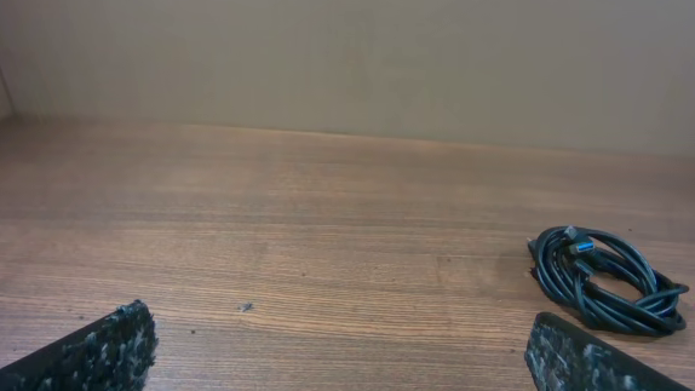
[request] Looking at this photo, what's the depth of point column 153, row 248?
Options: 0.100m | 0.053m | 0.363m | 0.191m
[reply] 0.363m
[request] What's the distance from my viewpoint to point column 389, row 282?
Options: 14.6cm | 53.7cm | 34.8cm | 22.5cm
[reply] 34.8cm
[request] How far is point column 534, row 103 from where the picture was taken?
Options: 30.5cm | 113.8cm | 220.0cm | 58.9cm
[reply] 58.9cm
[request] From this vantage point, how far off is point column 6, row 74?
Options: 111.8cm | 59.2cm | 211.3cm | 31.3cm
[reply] 59.2cm
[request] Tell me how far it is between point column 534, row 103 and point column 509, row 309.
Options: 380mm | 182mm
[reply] 380mm
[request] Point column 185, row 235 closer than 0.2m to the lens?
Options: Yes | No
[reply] No
